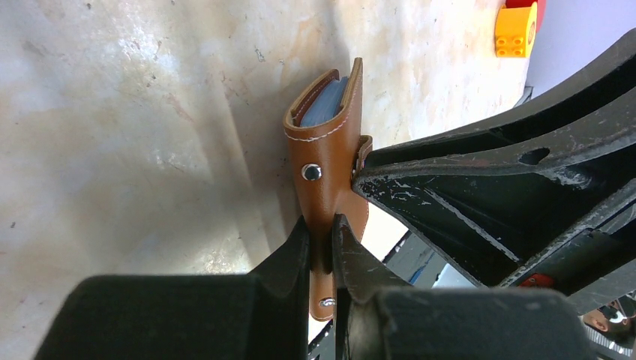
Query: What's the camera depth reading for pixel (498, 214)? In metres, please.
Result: 0.137 m
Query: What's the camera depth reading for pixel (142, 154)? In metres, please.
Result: 0.102 m
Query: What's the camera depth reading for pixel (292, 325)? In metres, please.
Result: 0.067 m
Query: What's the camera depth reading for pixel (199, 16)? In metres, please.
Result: 0.105 m
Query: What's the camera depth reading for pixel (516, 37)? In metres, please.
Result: 0.348 m
